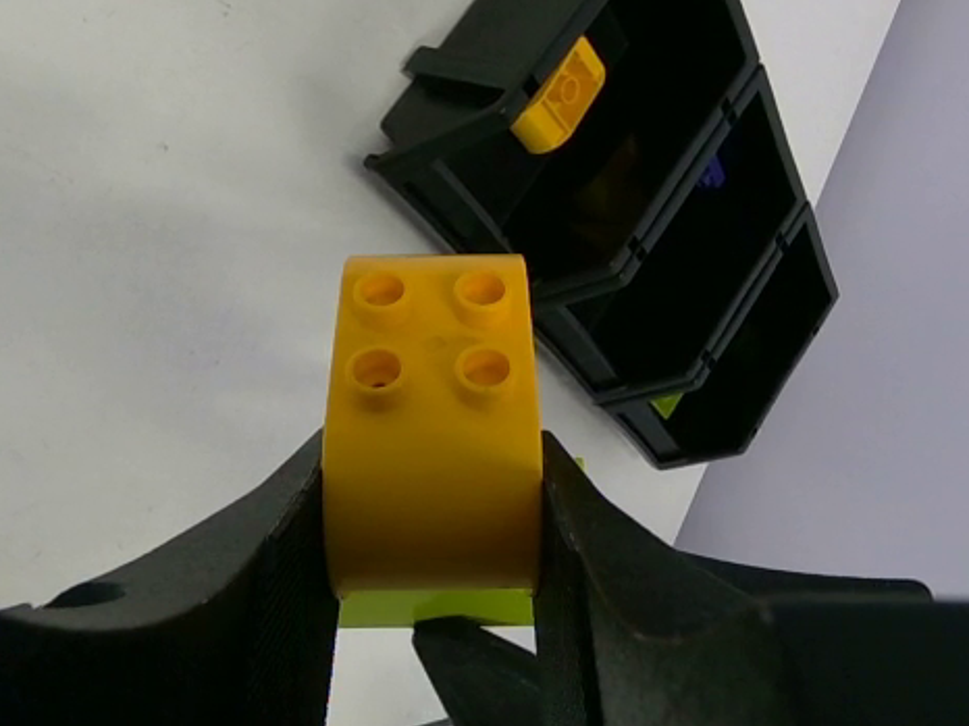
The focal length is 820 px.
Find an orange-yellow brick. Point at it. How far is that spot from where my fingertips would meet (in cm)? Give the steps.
Where the fingertips would meet: at (440, 439), depth ≈ 14.9 cm
Orange-yellow brick: at (431, 429), depth ≈ 12.1 cm
Forward = object depth − fingertip depth = 12.1 − 14.9 = -2.8 cm
Right of the fingertips ≈ 0.0 cm
Down from the fingertips ≈ -0.5 cm
Distance = √(forward² + right² + down²) = √((-2.8)² + 0.0² + (-0.5)²) = 2.8 cm
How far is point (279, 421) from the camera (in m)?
0.39
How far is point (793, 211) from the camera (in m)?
0.50
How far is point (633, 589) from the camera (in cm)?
7.7
